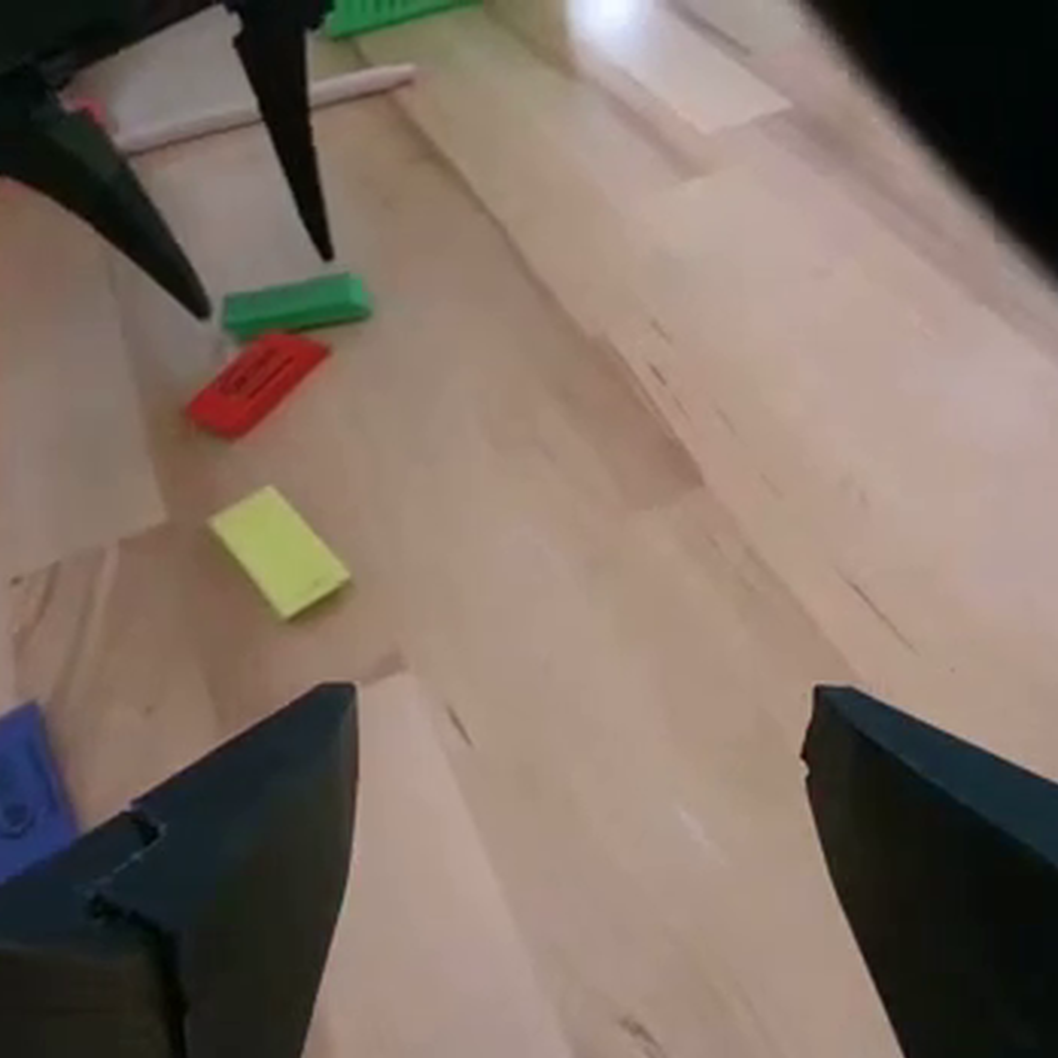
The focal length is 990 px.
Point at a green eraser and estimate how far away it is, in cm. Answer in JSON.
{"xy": [320, 302], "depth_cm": 32.8}
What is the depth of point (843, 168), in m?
0.358
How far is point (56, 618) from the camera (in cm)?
26.1
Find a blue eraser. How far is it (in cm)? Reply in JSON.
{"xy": [16, 819], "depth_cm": 21.6}
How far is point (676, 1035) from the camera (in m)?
0.179
